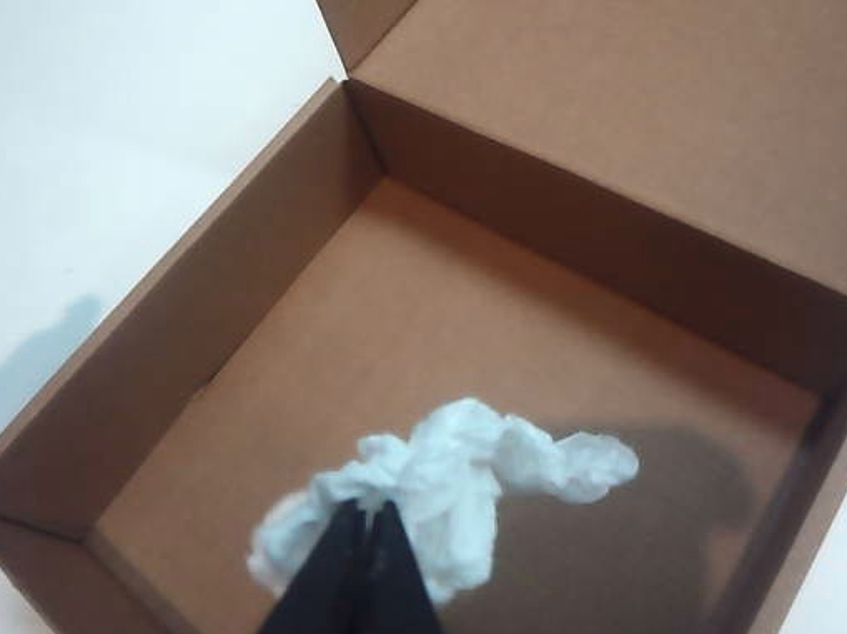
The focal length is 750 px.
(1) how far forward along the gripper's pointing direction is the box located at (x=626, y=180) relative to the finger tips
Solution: 144 mm ahead.
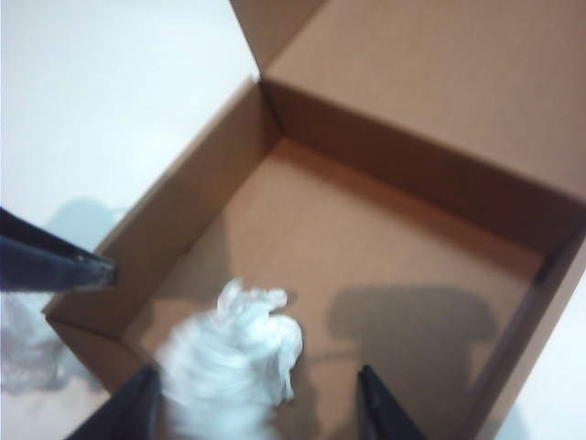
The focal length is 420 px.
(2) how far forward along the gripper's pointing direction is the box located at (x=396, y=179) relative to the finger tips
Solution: 170 mm ahead.
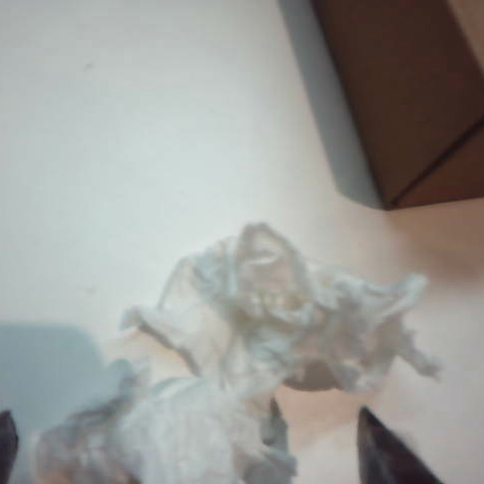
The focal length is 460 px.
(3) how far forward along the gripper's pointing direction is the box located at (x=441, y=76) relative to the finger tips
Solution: 71 mm ahead.
